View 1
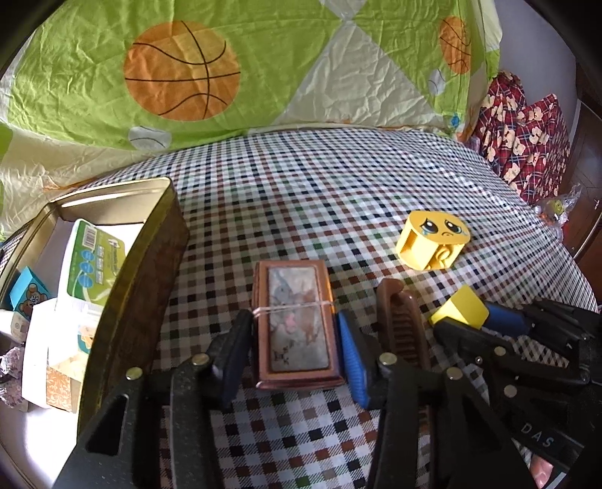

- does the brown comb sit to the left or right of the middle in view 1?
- right
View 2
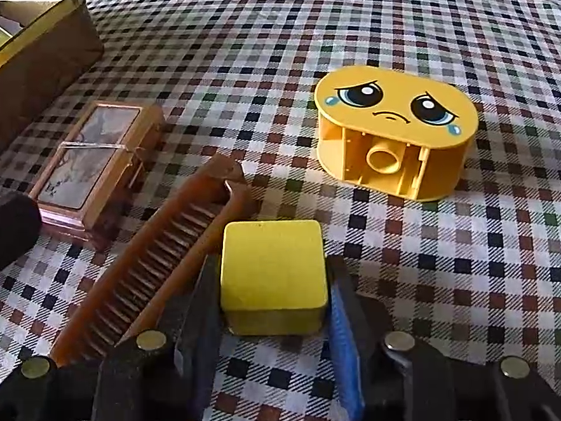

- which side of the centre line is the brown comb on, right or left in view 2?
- left
